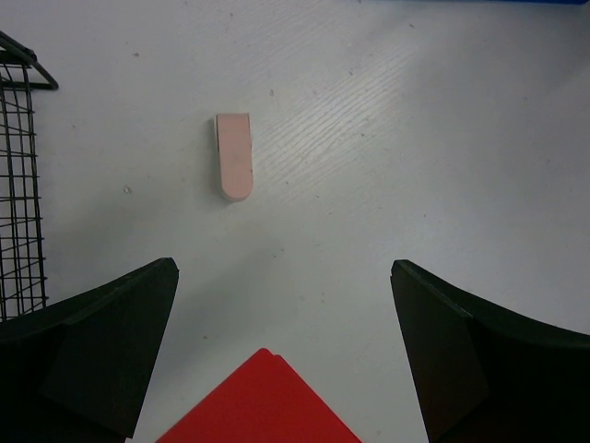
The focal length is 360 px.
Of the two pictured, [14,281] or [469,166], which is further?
[469,166]

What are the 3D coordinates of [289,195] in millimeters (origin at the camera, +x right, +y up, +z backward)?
(-6, 25, -295)

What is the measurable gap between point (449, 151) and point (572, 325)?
23.0 cm

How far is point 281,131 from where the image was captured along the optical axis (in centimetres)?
28.7

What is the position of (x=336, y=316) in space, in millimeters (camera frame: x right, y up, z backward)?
(34, -78, -315)

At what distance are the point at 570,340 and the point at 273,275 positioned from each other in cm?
24.7

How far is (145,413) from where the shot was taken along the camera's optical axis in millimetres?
291

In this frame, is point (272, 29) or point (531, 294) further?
point (531, 294)

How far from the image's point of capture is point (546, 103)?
0.333 meters

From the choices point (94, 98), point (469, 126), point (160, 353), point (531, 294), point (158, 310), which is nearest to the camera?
point (158, 310)

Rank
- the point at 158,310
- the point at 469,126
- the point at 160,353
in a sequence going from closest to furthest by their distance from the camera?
the point at 158,310 → the point at 160,353 → the point at 469,126

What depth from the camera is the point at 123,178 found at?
0.268 metres

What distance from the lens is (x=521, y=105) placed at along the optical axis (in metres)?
0.328

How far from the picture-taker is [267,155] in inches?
11.32

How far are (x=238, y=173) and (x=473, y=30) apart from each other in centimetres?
24.4

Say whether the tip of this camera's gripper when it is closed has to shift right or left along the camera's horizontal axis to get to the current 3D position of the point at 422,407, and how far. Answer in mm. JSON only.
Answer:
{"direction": "right", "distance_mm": 46}

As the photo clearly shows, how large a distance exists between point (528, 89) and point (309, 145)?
0.215 m

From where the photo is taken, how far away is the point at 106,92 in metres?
0.259

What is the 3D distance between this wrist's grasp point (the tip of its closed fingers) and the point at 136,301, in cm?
5.8

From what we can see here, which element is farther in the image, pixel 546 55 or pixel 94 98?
pixel 546 55

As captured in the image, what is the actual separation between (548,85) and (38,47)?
42.2 cm

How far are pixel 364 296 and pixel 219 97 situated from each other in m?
0.204

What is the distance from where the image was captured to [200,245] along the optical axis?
0.285 m

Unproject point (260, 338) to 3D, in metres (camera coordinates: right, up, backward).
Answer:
(-0.031, -0.094, -0.304)

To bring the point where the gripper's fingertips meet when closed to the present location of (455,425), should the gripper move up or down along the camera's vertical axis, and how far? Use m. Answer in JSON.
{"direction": "down", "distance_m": 0.034}

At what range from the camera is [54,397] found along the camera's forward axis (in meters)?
0.076

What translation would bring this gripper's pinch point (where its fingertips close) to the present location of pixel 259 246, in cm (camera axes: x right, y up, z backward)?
(-2.5, 0.0, -14.5)
